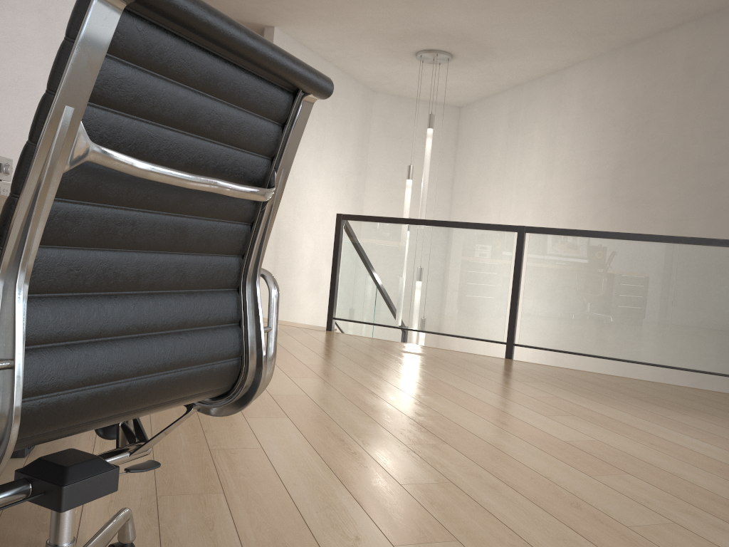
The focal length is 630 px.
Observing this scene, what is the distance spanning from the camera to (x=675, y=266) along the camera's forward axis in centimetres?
429

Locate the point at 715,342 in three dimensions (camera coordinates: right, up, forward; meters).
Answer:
(2.33, -0.46, 4.18)

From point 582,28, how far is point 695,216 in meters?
1.81

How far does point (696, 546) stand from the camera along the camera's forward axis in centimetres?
170

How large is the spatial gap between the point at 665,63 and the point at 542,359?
2.89 meters

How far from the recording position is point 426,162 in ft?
20.2

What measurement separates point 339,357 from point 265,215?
312 cm

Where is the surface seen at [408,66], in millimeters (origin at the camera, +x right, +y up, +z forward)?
(466, 2200, 6716)

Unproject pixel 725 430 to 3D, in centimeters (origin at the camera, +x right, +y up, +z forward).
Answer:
(176, -76, 307)

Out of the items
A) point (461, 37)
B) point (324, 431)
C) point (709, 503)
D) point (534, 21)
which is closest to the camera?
point (709, 503)

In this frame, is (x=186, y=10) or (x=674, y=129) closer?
(x=186, y=10)

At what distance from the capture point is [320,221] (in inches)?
275

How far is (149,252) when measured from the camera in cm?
89

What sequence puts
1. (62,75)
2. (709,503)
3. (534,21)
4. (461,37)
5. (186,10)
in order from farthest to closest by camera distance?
1. (461,37)
2. (534,21)
3. (709,503)
4. (186,10)
5. (62,75)

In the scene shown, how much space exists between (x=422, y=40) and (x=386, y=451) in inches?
181

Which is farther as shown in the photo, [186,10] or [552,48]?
[552,48]

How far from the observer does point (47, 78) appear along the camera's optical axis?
2.60m

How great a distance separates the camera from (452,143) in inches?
327

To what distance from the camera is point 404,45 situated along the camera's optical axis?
606 centimetres

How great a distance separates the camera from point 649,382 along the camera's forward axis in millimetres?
4280

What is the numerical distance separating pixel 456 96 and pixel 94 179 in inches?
294

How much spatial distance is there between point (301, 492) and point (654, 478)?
1.28 meters
